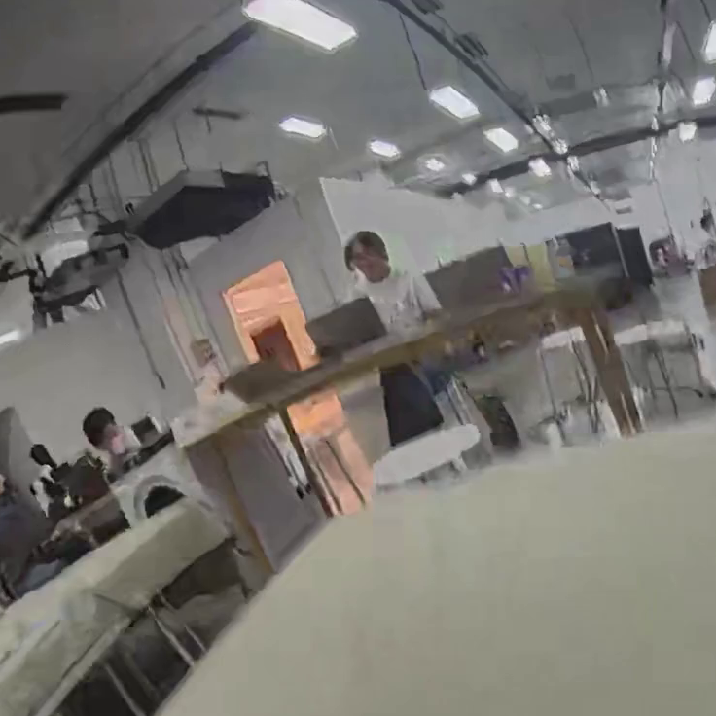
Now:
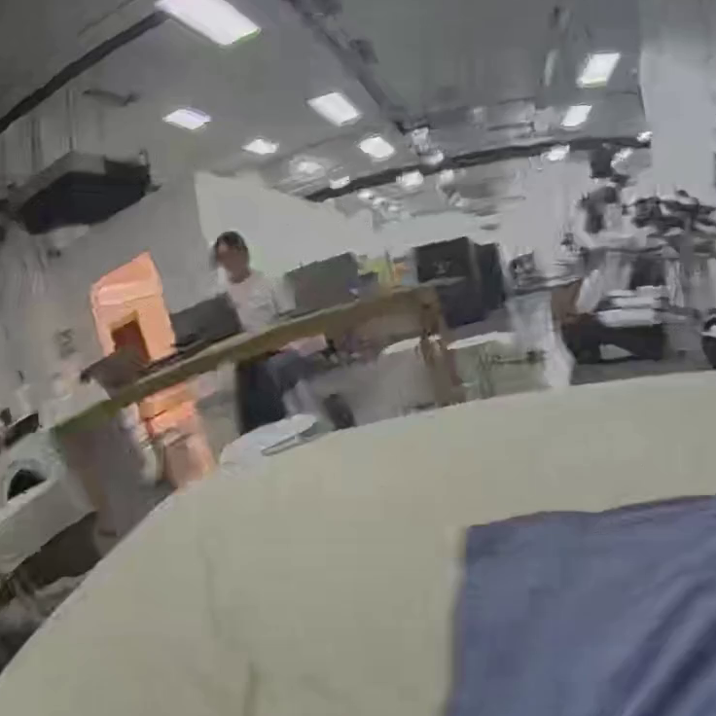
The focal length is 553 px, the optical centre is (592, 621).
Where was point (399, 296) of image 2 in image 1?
[547, 297]
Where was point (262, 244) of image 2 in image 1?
[398, 243]
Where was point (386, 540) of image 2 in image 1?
[607, 666]
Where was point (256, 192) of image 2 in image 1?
[385, 191]
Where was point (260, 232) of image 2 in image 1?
[395, 231]
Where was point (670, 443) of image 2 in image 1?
out of view
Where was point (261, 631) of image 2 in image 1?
out of view
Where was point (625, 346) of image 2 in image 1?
out of view
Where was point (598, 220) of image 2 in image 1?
out of view
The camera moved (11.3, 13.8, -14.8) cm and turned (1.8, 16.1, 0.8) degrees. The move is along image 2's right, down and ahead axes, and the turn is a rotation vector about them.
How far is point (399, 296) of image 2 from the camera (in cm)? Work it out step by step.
In image 1: (547, 297)
Lens distortion: too large to triangulate
Depth by eye ≈ 151.4 cm
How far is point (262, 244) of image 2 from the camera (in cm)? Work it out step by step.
In image 1: (398, 243)
Lens distortion: too large to triangulate
Depth by eye ≈ 549.5 cm
